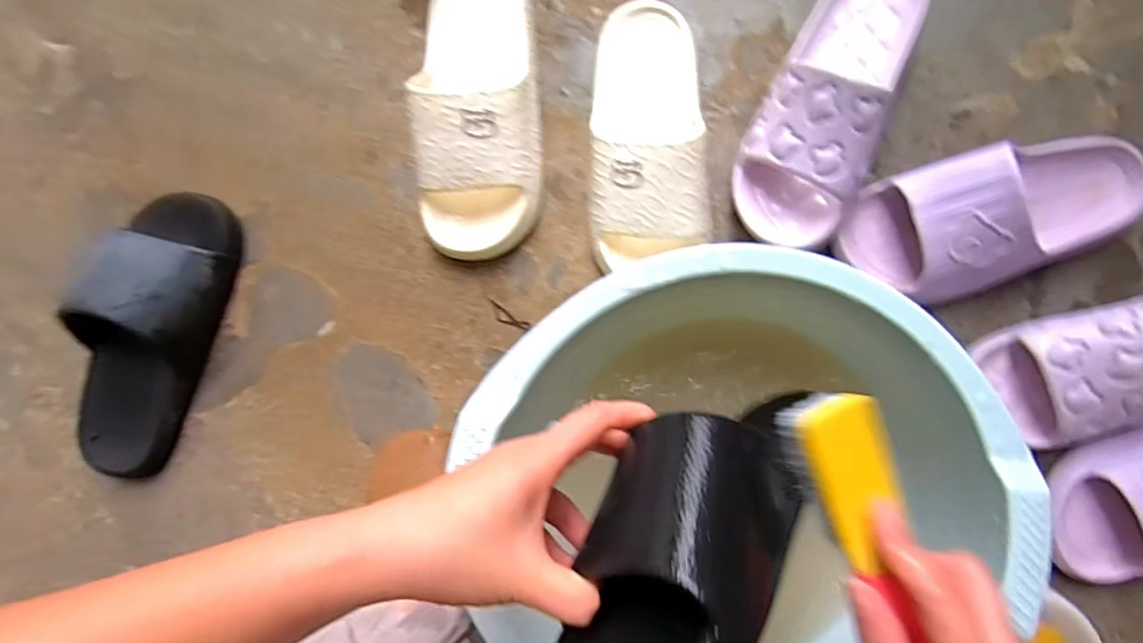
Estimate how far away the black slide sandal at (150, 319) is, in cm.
49.2
